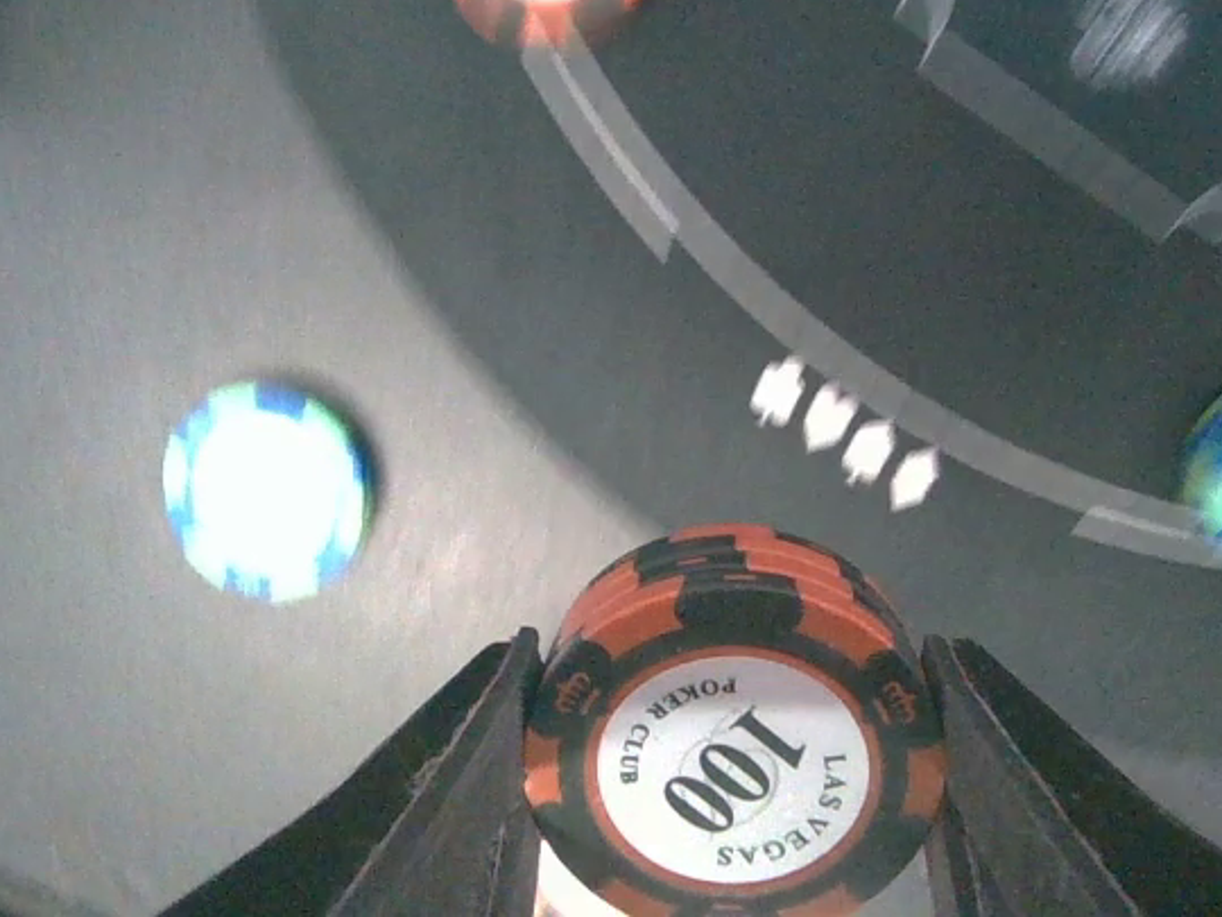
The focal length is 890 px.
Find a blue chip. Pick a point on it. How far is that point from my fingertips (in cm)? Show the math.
Where the fingertips would meet: at (731, 684), depth ≈ 9.6 cm
Blue chip: at (265, 465), depth ≈ 17.2 cm
Forward = object depth - fingertip depth = 17.2 - 9.6 = 7.6 cm
Right of the fingertips ≈ -8.9 cm
Down from the fingertips ≈ -1.6 cm
Distance = sqrt(forward^2 + right^2 + down^2) = sqrt(7.6^2 + (-8.9)^2 + (-1.6)^2) = 11.8 cm
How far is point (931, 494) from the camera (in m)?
0.177
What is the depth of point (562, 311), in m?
0.172
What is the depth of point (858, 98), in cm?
16.5
